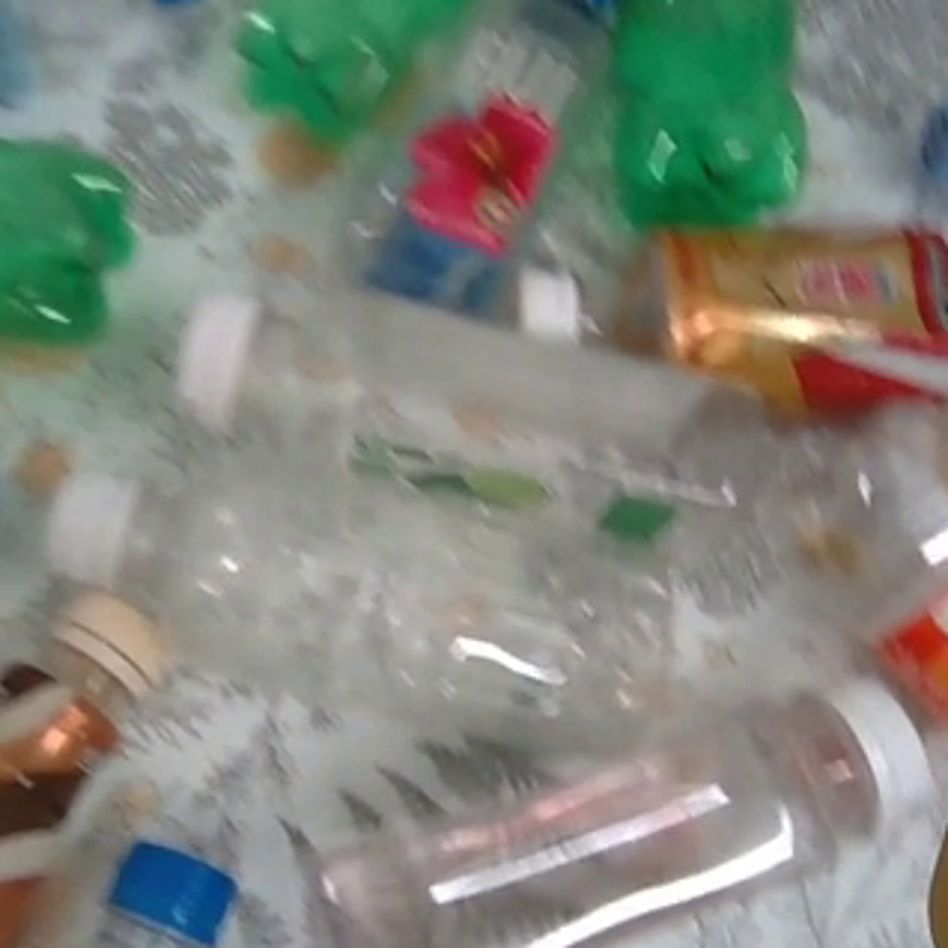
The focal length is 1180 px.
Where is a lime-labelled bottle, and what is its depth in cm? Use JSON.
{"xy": [711, 135], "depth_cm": 36.6}
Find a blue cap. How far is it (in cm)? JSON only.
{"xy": [168, 889], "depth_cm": 28.5}
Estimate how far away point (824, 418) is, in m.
0.350
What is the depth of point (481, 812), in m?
0.314
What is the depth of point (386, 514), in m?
0.329
